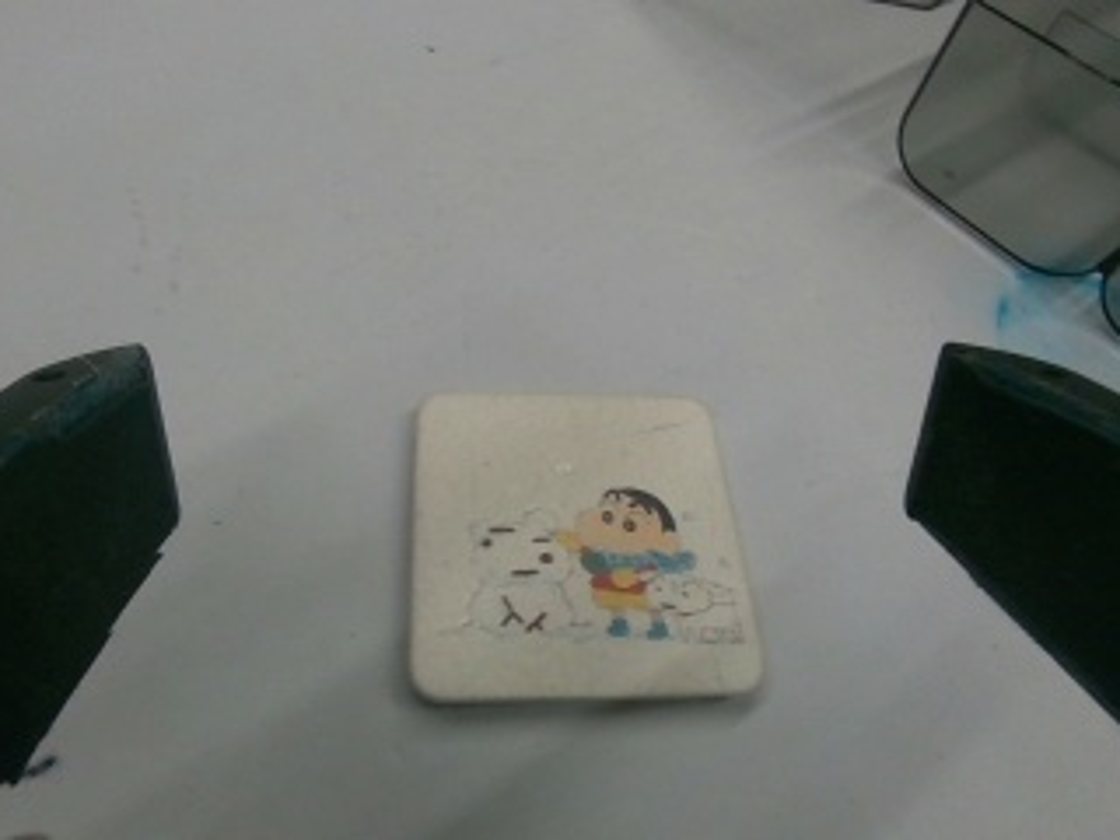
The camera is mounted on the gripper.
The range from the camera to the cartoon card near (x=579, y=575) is 13.4 cm.
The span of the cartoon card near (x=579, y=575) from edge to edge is 6.0 cm.
